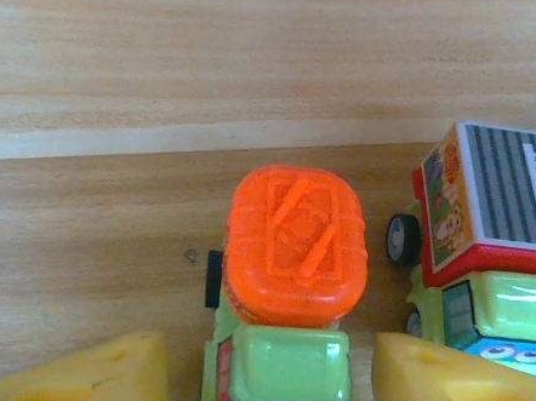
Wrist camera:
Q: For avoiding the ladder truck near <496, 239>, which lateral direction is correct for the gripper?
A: left
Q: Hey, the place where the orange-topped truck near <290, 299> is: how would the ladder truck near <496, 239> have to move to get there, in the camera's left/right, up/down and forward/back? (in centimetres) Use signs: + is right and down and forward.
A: [-3.8, 0.9, -0.9]
